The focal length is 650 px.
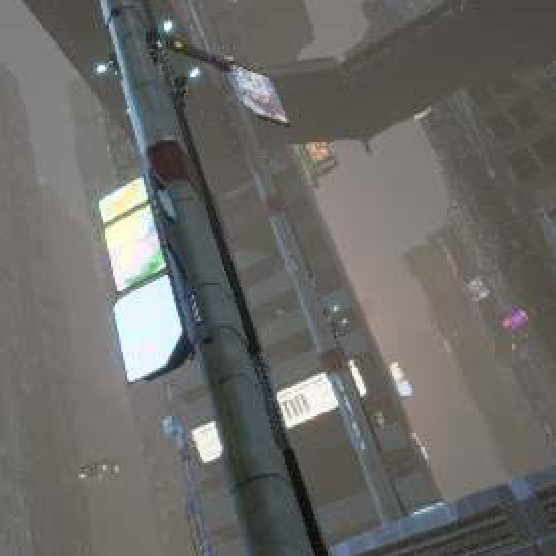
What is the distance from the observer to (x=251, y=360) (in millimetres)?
11226

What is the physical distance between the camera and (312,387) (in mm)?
35720

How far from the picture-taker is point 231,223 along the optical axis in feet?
148

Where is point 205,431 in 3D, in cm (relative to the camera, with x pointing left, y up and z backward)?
(429, -904, -3652)

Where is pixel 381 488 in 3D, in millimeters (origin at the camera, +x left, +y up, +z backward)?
(-3835, -7924, -23522)

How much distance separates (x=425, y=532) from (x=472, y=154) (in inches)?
1080

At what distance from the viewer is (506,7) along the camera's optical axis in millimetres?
38021

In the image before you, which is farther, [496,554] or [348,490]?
[348,490]

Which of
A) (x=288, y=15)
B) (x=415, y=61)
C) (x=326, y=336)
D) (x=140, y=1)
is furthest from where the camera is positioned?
(x=288, y=15)

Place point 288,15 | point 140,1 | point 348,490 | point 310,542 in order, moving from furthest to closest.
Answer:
point 288,15
point 348,490
point 140,1
point 310,542

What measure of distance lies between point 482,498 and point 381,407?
15364 mm

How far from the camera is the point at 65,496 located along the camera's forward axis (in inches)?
1939

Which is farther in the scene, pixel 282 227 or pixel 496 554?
pixel 282 227

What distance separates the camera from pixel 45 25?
3468 cm

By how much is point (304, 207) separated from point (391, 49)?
10.5 metres

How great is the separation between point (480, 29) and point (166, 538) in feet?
171

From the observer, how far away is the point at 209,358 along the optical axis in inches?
407

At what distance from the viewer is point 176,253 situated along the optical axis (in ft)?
38.2

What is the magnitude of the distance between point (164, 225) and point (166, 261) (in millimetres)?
1733

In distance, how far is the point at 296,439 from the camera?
36.1 metres

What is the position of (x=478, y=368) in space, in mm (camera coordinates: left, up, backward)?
(-22019, -10687, -73728)

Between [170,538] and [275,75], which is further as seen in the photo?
[170,538]

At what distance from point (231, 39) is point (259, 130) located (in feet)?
47.5
